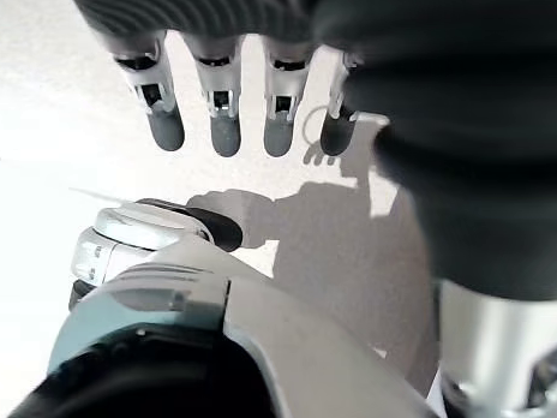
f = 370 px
Distance of the surface at [401, 356] from the lens?
A. 18.3 centimetres
B. 69.7 centimetres
C. 136.1 centimetres
D. 35.7 centimetres
Answer: B.
Find the depth of the surface at [131, 198].
A. 28.6 centimetres
B. 58.2 centimetres
Answer: B.
Is the surface at [399, 231] or is the surface at [46, 123] the farther one from the camera?
A. the surface at [46, 123]
B. the surface at [399, 231]
Answer: B.
For this image, determine the depth of the surface at [22, 147].
A. 18.7 centimetres
B. 54.5 centimetres
C. 31.9 centimetres
Answer: B.
Does the surface at [42, 218] sit beyond the 70 centimetres mark from the camera?
A. No
B. Yes
Answer: A.
Looking at this photo, what's the depth of the surface at [130, 142]?
A. 27.3 centimetres
B. 18.7 centimetres
C. 58.0 centimetres
D. 39.8 centimetres
Answer: C.
Give me the direct distance from the surface at [22, 147] to the surface at [401, 356].
A. 770.2 centimetres
B. 73.7 centimetres
C. 161.2 centimetres
D. 352.3 centimetres
Answer: B.
Measure the surface at [46, 123] to the surface at [131, 198], straight line.
A. 48.4 centimetres
B. 27.9 centimetres
C. 16.1 centimetres
Answer: C.
